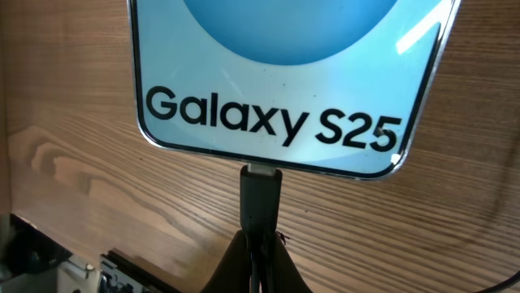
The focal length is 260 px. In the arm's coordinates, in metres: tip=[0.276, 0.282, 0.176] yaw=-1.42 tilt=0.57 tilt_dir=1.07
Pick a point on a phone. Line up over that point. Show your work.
Phone: at (284, 82)
Going straight down, the gripper lands at: (344, 165)
Error right in the picture ≈ 0.019 m (measured parallel to the ground, though from here the point appears left of the landing spot)
Error up in the picture ≈ 0.053 m
Picture right, in the arm's axes = (cos(yaw), sin(yaw)) = (cos(-1.42), sin(-1.42)) = (0.150, -0.989)
Picture up, in the arm's axes = (-sin(yaw), cos(yaw)) = (0.989, 0.150)
Move = error right * picture right + error up * picture up = 0.019 * (0.150, -0.989) + 0.053 * (0.989, 0.150) = (0.055, -0.011) m
Target = tip + move = (0.276, 0.282) + (0.055, -0.011) = (0.331, 0.271) m
Length of the move = sqrt(0.055^2 + (-0.011)^2) = 0.056 m
Lined up before moving (within 0.02 m)? 0.056 >= 0.02, so no
